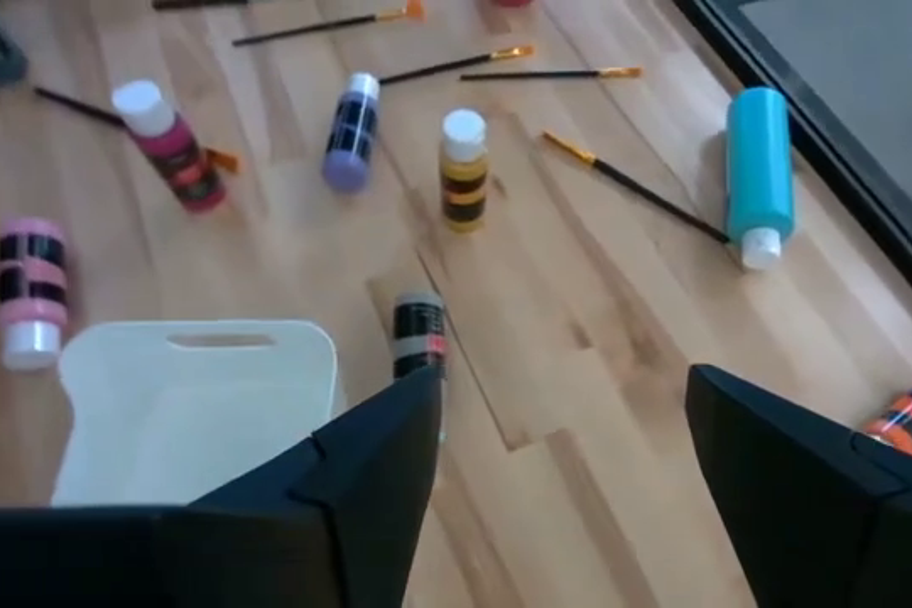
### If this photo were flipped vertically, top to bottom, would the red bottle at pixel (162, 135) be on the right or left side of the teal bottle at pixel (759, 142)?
Left.

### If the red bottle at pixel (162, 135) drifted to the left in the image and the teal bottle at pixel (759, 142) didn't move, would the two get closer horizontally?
No.

